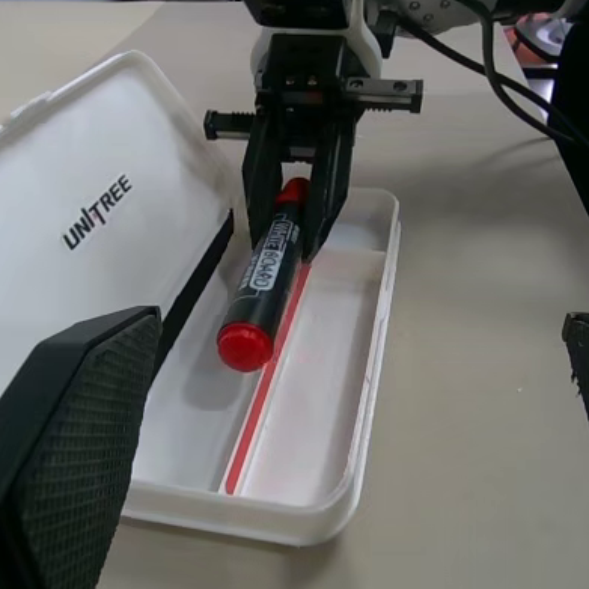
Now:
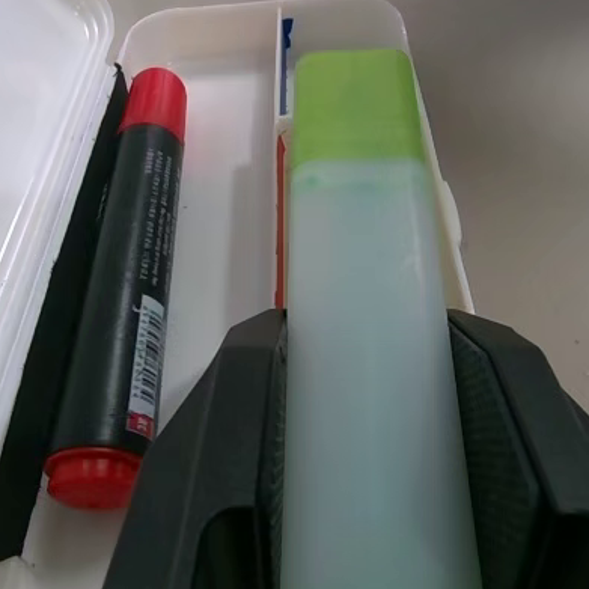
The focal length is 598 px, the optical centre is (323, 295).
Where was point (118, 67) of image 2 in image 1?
[231, 209]
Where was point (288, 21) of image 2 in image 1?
[338, 200]
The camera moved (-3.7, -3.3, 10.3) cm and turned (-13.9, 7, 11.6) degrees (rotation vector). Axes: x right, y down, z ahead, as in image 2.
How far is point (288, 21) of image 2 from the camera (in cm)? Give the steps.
Match in image 1: (338, 200)
Lens distortion: small
With the camera's turn undone = (338, 200) rotated by (13.9, -7, -11.6) degrees = (227, 48)
Disparity in x = 227 − 288 = -61 px
Pixels from centre = 227 − 323 = -96 px
Depth = (focal length × move right − pixels from centre × move ahead) ÷ disparity = (598 × (-3.7) − (-96) × 10.3) ÷ (-61) = (-2212.6 − (-988.8)) ÷ (-61) = -1223.8 ÷ (-61) = 20.1 cm
